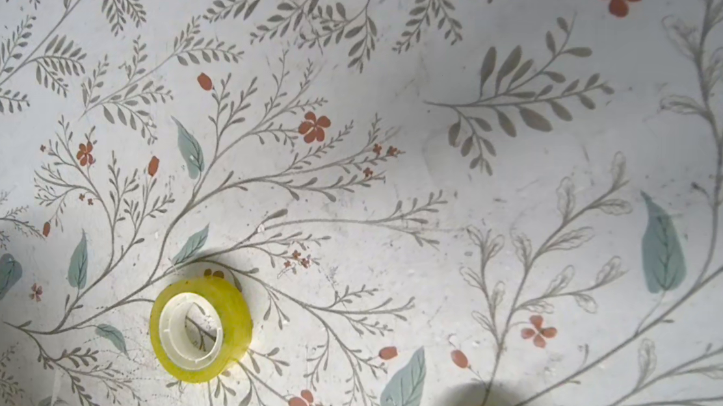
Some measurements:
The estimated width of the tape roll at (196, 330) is 5.1 cm.
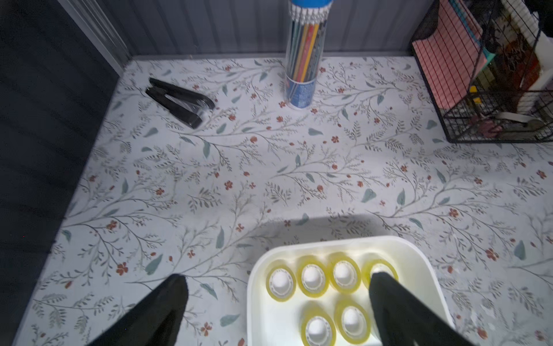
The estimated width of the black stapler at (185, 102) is 5.6 cm.
